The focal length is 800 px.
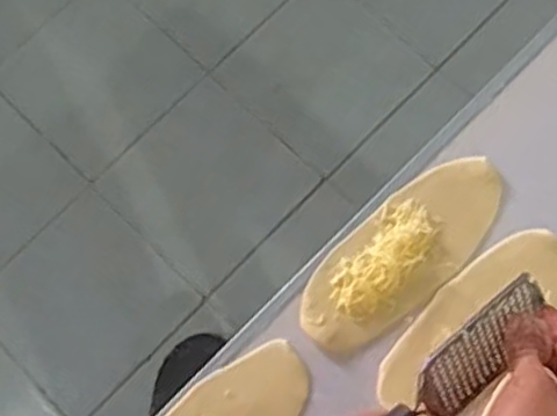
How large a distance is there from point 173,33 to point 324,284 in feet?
3.461

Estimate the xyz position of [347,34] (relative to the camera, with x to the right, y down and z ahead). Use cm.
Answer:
(13.7, -34.3, 156.1)

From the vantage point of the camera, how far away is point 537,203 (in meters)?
0.621

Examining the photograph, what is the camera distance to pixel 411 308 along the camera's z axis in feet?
1.929

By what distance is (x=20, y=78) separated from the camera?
5.027 ft

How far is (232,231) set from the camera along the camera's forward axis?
4.771ft

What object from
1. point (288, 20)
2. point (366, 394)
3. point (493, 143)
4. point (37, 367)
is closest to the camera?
point (366, 394)

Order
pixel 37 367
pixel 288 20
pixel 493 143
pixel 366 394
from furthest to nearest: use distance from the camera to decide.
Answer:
pixel 288 20 > pixel 37 367 > pixel 493 143 > pixel 366 394

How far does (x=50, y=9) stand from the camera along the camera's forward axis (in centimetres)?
157.3

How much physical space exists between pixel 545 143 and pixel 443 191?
96 mm

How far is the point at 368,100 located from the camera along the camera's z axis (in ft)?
5.007

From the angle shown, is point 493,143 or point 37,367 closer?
point 493,143

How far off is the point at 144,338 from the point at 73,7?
26.37 inches

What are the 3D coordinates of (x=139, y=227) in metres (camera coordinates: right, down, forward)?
(-0.250, 0.035, 1.449)

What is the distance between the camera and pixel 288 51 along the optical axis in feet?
5.089

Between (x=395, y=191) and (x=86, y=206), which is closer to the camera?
(x=395, y=191)

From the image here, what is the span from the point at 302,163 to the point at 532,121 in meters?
0.867

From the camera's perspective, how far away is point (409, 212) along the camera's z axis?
60.3 cm

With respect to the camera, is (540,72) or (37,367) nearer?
(540,72)

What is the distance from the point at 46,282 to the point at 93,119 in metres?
0.312

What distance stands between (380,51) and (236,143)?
13.36 inches

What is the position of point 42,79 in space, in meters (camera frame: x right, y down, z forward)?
(-0.450, -0.247, 1.531)

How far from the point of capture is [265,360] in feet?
1.898
